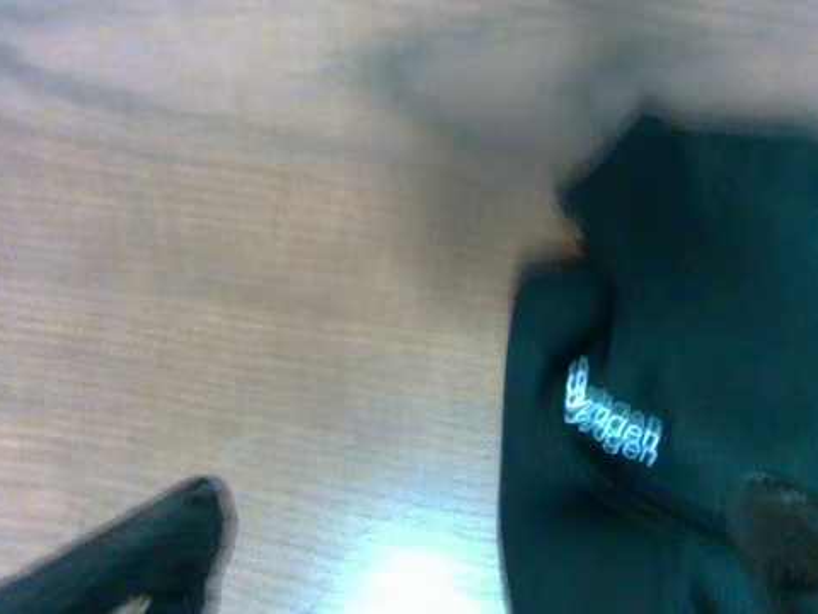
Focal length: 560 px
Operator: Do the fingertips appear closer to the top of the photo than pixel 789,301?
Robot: No
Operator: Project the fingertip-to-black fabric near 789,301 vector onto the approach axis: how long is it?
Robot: 13.5 centimetres
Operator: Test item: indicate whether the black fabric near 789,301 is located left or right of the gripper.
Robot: Right
